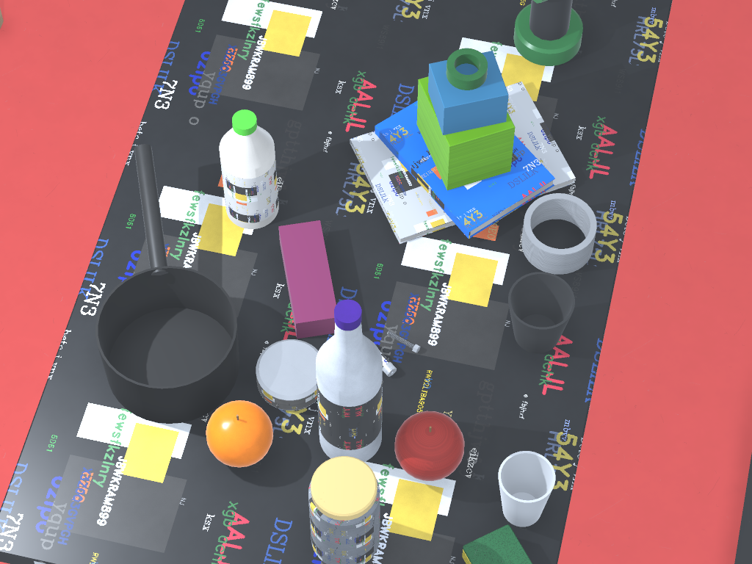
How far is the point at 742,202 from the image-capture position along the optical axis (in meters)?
3.768

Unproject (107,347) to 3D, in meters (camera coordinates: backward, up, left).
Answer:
(-2.508, -0.081, 0.331)

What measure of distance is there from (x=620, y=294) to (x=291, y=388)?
1319mm

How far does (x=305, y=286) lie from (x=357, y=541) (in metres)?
0.371

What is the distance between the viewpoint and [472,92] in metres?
2.509

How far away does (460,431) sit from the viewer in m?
2.416

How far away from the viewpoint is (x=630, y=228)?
147.19 inches

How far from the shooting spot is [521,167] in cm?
264.3

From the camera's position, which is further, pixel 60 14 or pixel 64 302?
pixel 60 14

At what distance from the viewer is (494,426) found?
248.0 cm

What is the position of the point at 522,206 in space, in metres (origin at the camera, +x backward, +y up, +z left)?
(-2.646, 0.098, -0.190)

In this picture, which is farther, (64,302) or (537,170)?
(64,302)

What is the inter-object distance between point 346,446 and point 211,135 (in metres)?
0.521

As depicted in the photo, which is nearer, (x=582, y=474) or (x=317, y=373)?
(x=317, y=373)

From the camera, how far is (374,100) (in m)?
2.734

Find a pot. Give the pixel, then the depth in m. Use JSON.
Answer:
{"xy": [167, 329], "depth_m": 2.545}

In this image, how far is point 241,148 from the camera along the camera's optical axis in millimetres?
2498

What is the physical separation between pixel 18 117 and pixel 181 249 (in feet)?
4.442

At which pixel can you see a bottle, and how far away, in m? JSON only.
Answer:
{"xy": [249, 172], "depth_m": 2.518}
